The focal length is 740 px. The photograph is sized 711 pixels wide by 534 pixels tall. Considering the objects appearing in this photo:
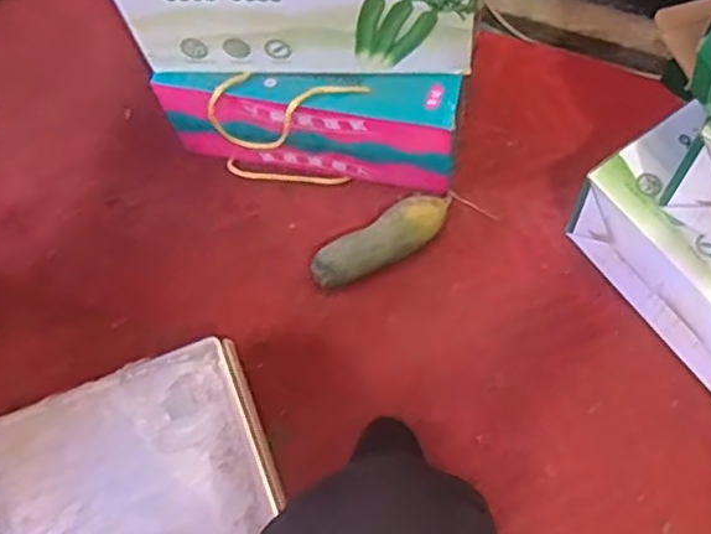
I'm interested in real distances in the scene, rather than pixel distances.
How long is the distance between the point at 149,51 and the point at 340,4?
21.5 centimetres

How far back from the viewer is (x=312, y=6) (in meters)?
0.76

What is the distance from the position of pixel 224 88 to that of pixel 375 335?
0.32m

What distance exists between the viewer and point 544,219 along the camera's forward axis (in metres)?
0.90

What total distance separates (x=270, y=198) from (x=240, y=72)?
0.17 meters

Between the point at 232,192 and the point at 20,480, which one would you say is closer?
the point at 20,480

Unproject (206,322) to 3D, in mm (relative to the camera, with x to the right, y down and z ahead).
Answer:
(-159, 63, 882)

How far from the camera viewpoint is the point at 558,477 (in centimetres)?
77.6

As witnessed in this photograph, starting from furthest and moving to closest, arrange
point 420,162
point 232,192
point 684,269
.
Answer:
point 232,192
point 420,162
point 684,269

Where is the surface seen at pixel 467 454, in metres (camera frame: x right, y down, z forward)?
(0.126, 0.204, 0.793)

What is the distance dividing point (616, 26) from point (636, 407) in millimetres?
526

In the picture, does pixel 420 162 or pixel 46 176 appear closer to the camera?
pixel 420 162

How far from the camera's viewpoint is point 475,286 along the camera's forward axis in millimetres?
878

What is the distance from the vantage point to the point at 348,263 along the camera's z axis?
851 millimetres

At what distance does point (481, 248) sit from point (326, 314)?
202mm

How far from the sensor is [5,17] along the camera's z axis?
3.759 ft

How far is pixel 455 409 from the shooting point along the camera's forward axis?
2.680ft

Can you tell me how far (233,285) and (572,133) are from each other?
47.4 cm

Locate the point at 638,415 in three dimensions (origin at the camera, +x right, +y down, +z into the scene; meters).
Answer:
(0.322, 0.169, 0.789)

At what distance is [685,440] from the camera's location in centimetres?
77.1

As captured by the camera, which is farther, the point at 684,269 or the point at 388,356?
the point at 388,356

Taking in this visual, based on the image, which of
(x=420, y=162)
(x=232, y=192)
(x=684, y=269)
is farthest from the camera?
(x=232, y=192)

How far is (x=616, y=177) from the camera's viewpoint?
0.76 metres
